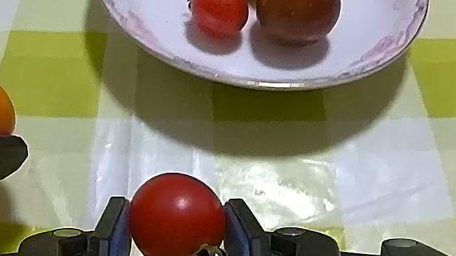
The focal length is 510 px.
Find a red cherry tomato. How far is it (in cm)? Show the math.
Location: (178, 215)
Edges: (139, 249), (210, 189)
Size in the image = √((210 - 139)² + (249 - 189)²) = 93 px
Physical size ≈ 2.5 cm
Distance from the camera = focal length × physical size / size in the image = 510 × 2.5 / 93 = 13.7 cm
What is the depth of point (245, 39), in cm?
25.5
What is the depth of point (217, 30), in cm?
24.4
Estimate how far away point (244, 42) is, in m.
0.254
